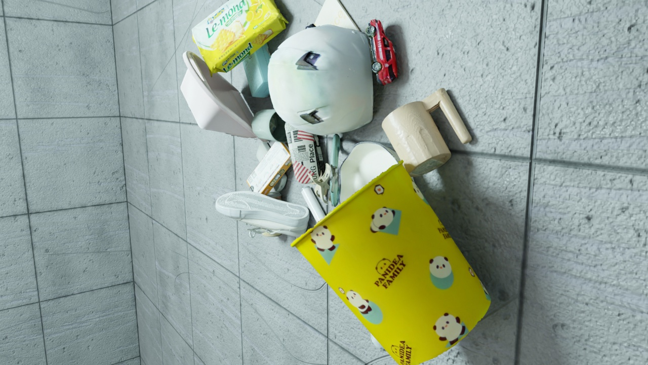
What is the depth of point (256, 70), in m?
1.222
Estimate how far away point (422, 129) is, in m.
0.746
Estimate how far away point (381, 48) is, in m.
0.839
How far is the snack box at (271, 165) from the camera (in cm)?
122.2
